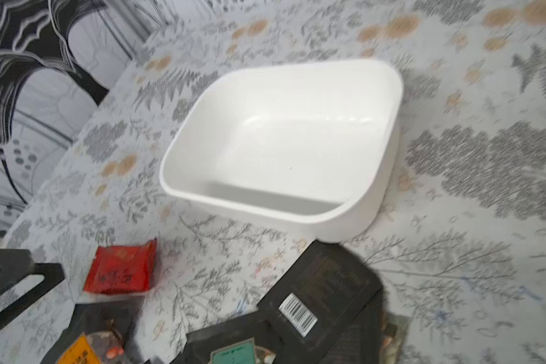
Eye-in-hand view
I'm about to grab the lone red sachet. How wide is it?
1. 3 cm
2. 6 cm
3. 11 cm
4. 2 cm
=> 2
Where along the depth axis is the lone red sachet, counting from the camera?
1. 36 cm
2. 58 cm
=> 1
